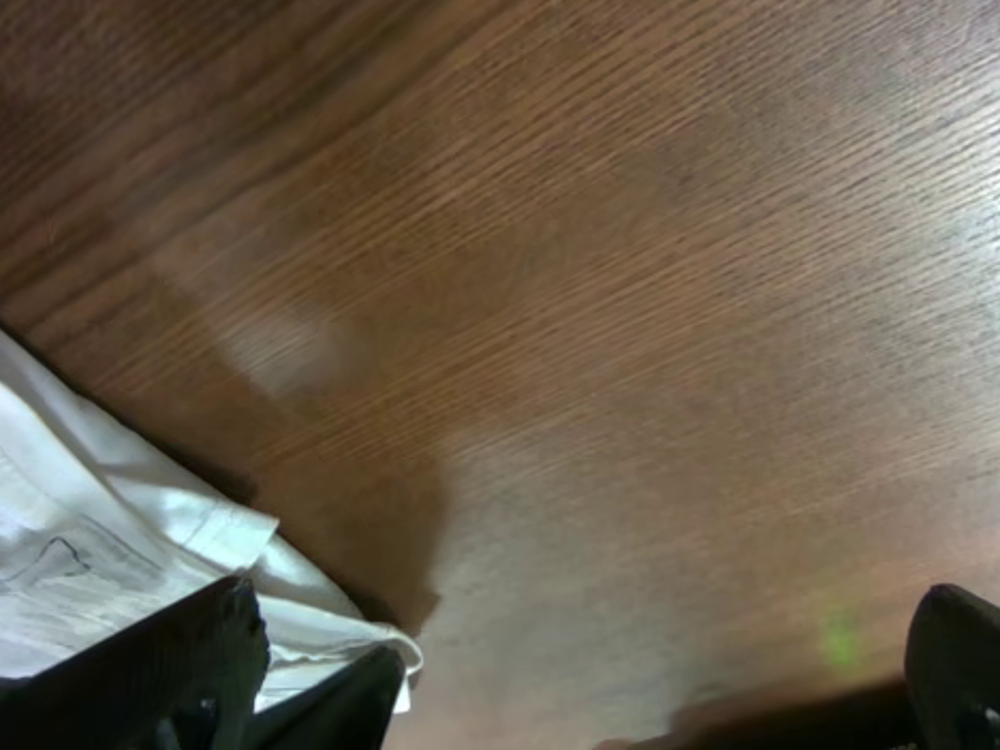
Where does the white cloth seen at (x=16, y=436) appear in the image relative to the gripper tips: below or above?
above
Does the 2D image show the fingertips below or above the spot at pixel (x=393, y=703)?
above
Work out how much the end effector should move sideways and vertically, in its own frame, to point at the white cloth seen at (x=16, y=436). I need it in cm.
18.3 to the left, 4.2 down
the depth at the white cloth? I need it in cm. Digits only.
21.9
